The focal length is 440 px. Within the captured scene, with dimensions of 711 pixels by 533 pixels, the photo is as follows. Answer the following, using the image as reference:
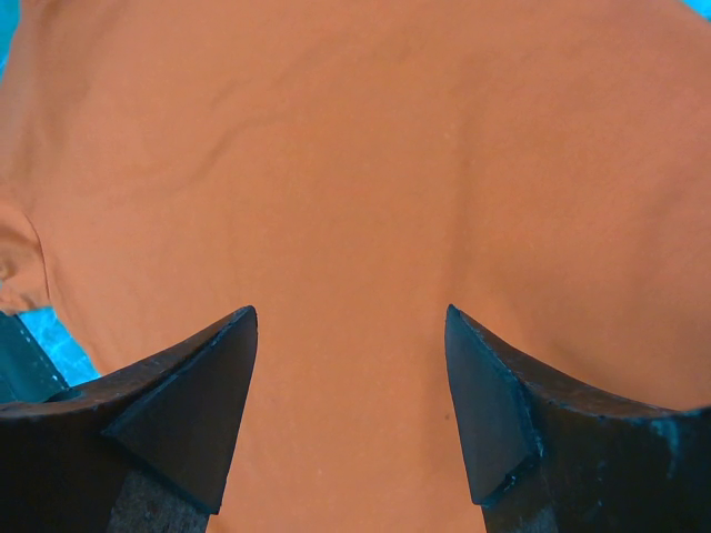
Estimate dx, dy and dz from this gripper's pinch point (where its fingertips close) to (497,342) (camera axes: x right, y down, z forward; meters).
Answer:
(0.039, 0.001, -0.040)

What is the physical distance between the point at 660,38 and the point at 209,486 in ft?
0.808

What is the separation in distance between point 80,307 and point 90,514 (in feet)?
1.259

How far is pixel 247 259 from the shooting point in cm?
30.1

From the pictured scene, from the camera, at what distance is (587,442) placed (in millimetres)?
52

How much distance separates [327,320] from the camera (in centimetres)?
27.8

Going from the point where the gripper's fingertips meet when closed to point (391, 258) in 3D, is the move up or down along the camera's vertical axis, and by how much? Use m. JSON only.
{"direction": "up", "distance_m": 0.022}

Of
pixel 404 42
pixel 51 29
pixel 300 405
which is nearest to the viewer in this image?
pixel 404 42

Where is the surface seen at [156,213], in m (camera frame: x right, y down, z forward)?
(-0.160, -0.039, 0.334)

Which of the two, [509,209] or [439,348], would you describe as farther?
[439,348]

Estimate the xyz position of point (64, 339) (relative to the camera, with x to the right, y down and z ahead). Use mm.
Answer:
(-277, 70, 400)

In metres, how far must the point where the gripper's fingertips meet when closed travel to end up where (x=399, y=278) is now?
0.109

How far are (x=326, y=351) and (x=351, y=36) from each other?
7.54 inches

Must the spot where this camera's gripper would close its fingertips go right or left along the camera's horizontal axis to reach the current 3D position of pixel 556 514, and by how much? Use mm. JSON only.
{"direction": "right", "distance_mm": 35}

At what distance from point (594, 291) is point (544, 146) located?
76 millimetres

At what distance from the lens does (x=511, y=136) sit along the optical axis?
0.222 m

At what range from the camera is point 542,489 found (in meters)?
0.066

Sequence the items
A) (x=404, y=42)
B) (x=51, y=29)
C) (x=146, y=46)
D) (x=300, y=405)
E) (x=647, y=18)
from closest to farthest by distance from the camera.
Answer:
(x=647, y=18)
(x=404, y=42)
(x=300, y=405)
(x=146, y=46)
(x=51, y=29)

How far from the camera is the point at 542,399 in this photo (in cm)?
7.2

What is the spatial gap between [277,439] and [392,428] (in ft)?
0.293

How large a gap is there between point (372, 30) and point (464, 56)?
57mm

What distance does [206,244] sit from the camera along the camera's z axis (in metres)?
0.315

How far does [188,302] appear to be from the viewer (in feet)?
1.076

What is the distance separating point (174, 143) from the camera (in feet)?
1.044

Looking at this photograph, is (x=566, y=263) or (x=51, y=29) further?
(x=51, y=29)

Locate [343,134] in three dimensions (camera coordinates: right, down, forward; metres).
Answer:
(-0.012, -0.077, 0.260)

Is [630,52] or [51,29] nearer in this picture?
[630,52]
